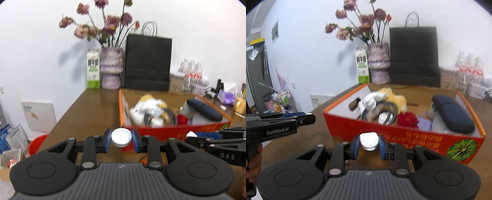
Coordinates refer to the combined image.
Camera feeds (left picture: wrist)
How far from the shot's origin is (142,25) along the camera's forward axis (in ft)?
1.97

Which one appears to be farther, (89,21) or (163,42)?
(89,21)

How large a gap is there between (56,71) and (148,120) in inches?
29.56

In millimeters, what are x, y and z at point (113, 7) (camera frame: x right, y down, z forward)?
(-54, -618, 549)

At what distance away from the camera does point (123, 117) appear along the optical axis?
22.7 cm

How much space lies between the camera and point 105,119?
0.36 meters

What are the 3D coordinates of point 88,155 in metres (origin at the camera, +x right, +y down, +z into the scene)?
(-0.022, 0.035, 0.069)

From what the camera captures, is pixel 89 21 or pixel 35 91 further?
pixel 35 91

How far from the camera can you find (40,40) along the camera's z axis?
61.7 cm

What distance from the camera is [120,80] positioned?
67.7 centimetres

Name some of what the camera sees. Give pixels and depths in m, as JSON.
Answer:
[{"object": "green-and-white milk carton", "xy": [93, 70], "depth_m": 0.624}, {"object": "brown wooden table", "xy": [92, 111], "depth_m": 0.407}]

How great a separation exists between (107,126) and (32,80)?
2.834 feet

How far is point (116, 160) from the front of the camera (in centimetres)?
21.3

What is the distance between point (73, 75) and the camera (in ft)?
2.41

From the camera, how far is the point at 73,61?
0.70 metres

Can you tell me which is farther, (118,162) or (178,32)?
(178,32)

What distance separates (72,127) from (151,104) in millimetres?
229

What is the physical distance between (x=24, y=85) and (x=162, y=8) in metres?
1.26
